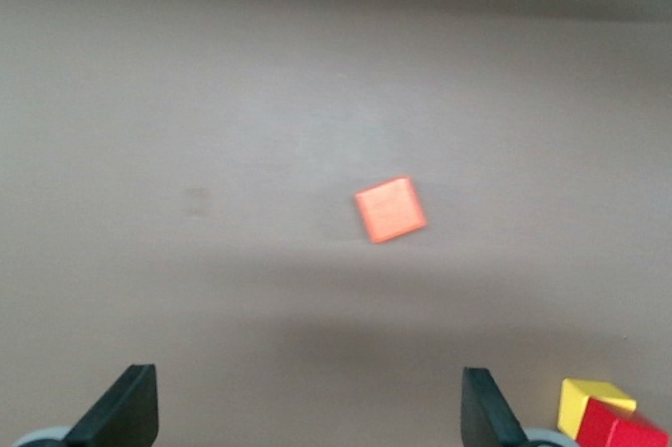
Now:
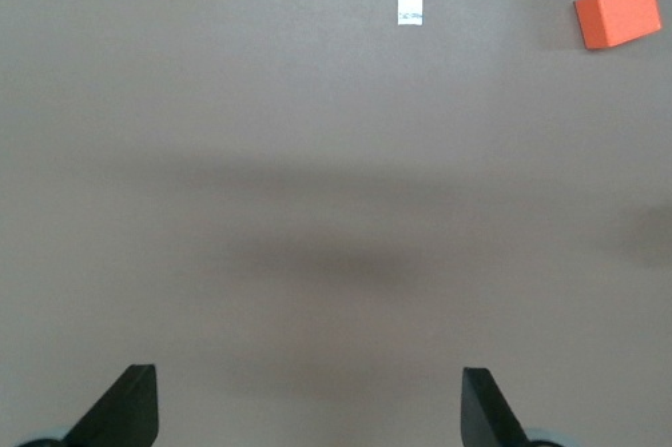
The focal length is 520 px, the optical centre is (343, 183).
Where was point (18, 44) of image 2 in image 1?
out of view
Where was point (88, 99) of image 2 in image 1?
out of view
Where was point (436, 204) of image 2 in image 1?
[228, 402]
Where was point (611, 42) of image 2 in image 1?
[379, 236]
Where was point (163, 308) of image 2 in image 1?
out of view
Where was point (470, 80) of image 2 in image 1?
[256, 273]
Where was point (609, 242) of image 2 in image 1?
[418, 440]
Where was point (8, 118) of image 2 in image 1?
out of view
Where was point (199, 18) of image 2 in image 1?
out of view
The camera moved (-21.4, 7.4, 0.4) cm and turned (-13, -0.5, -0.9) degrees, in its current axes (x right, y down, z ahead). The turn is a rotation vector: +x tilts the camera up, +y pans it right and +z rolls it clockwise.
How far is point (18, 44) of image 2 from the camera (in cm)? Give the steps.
Match in image 1: out of view, so can't triangulate
Estimated depth ≈ 51.9 cm
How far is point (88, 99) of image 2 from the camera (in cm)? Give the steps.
Match in image 1: out of view, so can't triangulate
Estimated depth ≈ 53.2 cm
